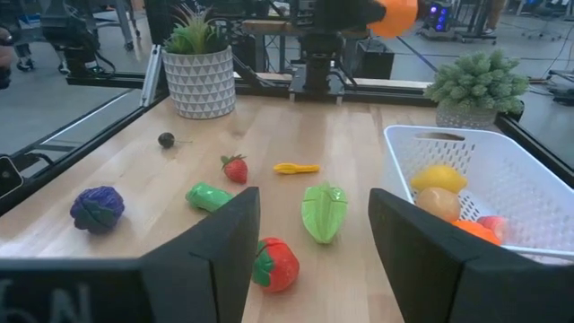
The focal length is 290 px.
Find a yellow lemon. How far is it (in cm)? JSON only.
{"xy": [441, 176], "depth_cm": 35.5}
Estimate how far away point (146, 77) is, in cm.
64.8
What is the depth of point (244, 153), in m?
0.473
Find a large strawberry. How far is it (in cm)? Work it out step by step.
Location: (275, 266)
Opposite edges: (271, 292), (282, 240)
Size in pixels = sqrt((282 - 271)**2 + (292 - 240)**2) = 53 px
Actual size ~ 4.4 cm
Distance = focal length * actual size / size in pixels = 290 * 4.4 / 53 = 24.1 cm
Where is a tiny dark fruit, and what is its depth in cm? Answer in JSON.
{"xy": [166, 139], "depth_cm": 47.5}
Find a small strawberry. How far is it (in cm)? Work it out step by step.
Location: (234, 167)
Opposite edges: (233, 156), (236, 181)
Size in pixels = sqrt((236 - 233)**2 + (181 - 156)**2) = 25 px
Actual size ~ 3.4 cm
Distance = focal length * actual size / size in pixels = 290 * 3.4 / 25 = 39.4 cm
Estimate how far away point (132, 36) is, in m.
4.113
